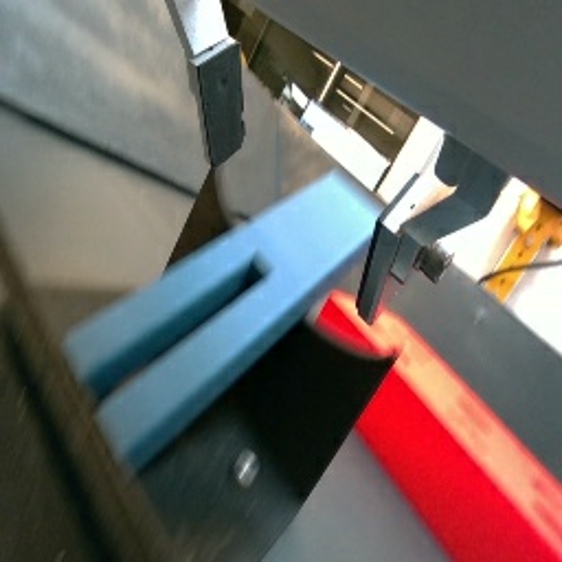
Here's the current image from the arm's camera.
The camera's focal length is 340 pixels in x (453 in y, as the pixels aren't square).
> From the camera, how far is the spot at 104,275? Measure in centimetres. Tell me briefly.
Around 19.1 centimeters.
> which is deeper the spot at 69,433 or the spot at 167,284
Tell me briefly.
The spot at 167,284 sits farther back.
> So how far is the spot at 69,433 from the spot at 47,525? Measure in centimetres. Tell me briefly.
Close to 3.7 centimeters.
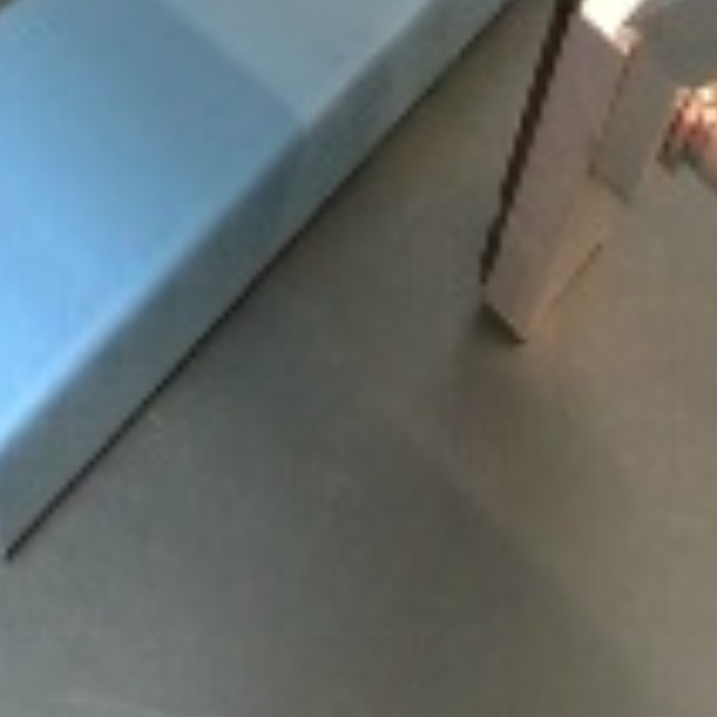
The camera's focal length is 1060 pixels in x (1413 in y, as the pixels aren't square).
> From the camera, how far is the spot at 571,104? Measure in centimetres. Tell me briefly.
Around 11.5 centimeters.
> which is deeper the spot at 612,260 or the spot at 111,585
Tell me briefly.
The spot at 612,260 sits farther back.
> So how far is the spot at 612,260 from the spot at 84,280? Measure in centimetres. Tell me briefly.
Close to 6.8 centimeters.
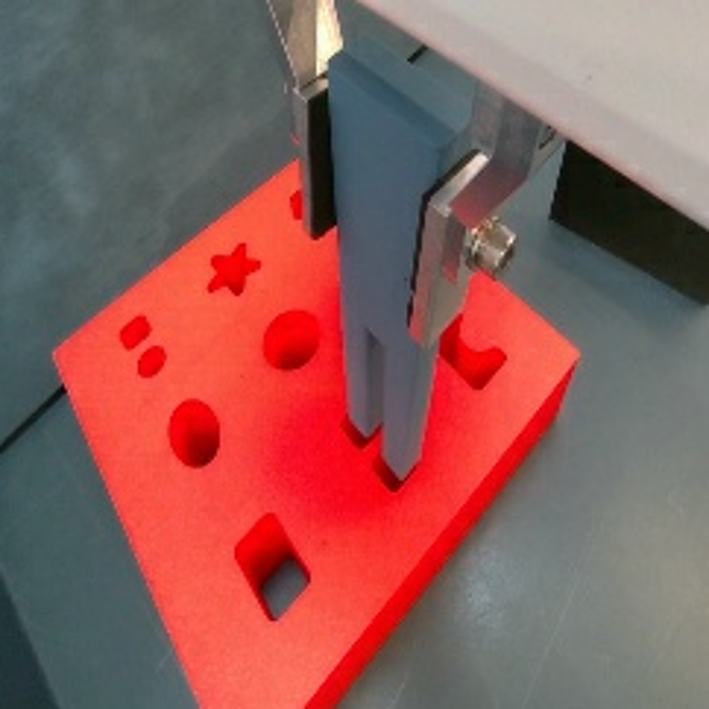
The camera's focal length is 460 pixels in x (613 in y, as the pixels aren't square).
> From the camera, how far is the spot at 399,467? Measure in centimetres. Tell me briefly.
Around 21.1 centimeters.
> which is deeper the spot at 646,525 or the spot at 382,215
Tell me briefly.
The spot at 646,525 sits farther back.
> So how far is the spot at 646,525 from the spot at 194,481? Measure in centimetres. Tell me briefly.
Close to 25.0 centimeters.
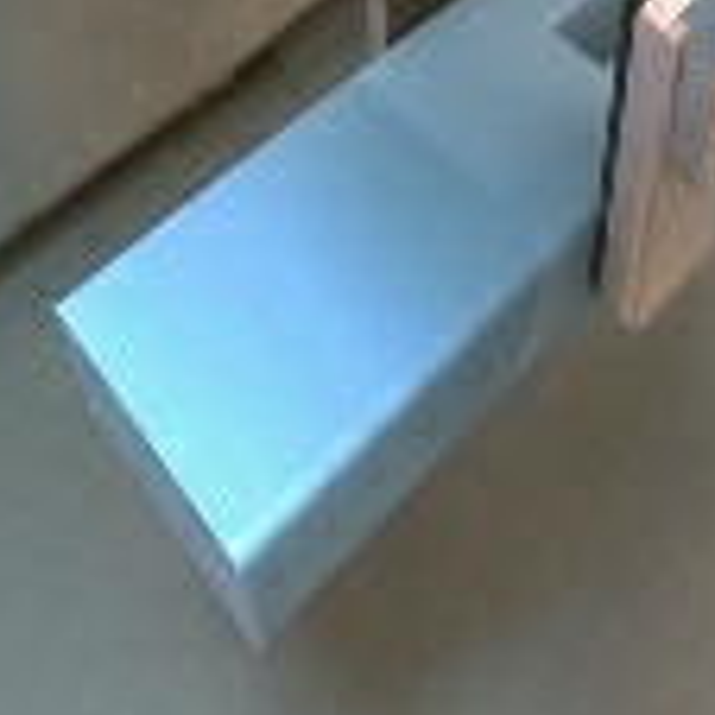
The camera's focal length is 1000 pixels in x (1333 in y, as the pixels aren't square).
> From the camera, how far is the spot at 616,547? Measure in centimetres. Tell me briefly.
Around 18.2 centimeters.
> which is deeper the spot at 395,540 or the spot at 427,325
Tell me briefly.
The spot at 395,540 sits farther back.
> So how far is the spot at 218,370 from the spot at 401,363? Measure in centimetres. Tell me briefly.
Close to 2.1 centimeters.
